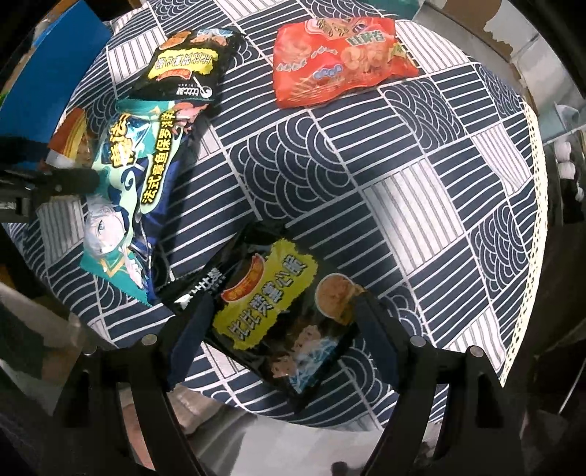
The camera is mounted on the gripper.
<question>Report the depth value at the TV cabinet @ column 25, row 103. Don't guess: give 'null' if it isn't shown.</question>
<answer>null</answer>
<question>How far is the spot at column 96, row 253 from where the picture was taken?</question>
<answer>about 12.6 centimetres</answer>
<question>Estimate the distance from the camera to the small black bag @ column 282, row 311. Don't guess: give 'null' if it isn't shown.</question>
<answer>about 11.4 centimetres</answer>
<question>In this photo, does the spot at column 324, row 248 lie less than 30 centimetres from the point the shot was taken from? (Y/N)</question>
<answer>Y</answer>
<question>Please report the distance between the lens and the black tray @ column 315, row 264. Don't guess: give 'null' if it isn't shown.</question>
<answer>null</answer>
